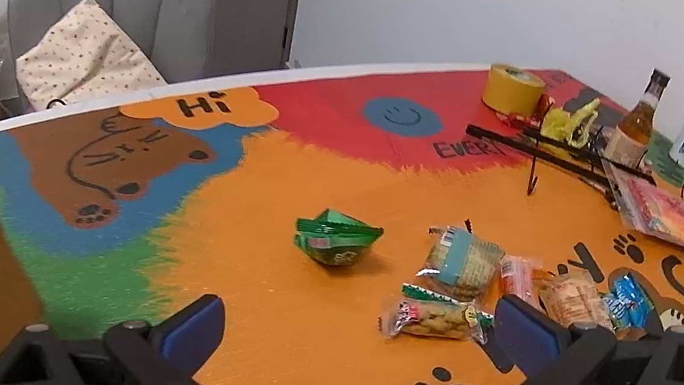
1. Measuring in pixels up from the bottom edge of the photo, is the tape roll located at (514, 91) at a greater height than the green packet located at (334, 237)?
yes
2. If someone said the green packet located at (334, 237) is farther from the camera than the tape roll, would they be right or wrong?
wrong
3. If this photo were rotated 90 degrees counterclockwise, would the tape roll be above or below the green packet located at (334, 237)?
above
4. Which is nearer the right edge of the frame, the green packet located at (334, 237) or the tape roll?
the tape roll
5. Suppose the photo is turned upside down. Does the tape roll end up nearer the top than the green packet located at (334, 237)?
no
